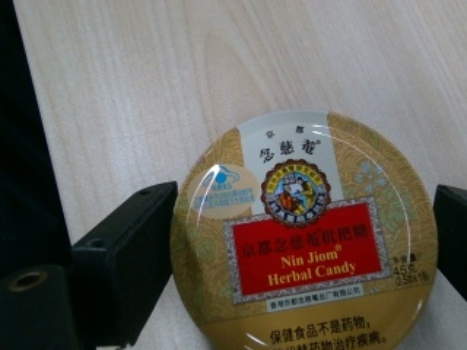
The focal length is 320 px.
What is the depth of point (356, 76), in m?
0.116
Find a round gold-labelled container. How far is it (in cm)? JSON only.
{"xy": [304, 242], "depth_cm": 8.3}
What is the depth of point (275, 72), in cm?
11.7
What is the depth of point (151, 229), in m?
0.072
